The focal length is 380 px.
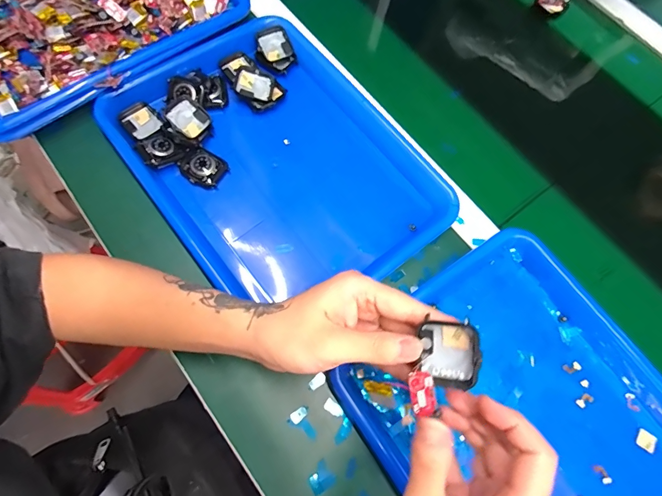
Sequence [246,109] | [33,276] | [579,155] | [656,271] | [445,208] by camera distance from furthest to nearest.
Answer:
1. [656,271]
2. [579,155]
3. [246,109]
4. [445,208]
5. [33,276]

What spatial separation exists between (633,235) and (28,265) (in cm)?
189.9

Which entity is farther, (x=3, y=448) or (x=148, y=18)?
(x=148, y=18)

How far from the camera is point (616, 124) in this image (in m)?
1.18

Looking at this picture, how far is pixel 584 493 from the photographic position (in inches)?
13.21

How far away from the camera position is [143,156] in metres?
0.39

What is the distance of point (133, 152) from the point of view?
0.38 meters

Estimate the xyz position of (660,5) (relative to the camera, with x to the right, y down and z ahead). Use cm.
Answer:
(58.5, -43.3, 70.1)

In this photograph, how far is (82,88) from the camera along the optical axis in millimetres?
380

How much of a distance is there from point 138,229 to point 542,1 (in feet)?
2.56

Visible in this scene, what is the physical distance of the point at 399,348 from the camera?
0.794ft

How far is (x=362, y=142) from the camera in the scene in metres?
0.42

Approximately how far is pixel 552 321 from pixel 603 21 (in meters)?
0.52

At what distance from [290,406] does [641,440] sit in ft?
1.05

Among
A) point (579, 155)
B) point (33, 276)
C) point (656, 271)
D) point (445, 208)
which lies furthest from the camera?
point (656, 271)

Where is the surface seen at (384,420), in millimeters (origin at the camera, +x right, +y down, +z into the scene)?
(47, 153, 339)

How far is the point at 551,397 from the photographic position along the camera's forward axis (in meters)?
0.36

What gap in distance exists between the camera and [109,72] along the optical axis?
0.39 meters

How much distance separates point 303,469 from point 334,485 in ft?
0.10

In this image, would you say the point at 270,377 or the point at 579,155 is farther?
the point at 579,155

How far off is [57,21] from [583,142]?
4.540 ft

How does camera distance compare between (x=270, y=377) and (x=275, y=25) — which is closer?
(x=270, y=377)

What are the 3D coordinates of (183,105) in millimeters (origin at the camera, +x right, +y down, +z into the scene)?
(-158, -152, 402)
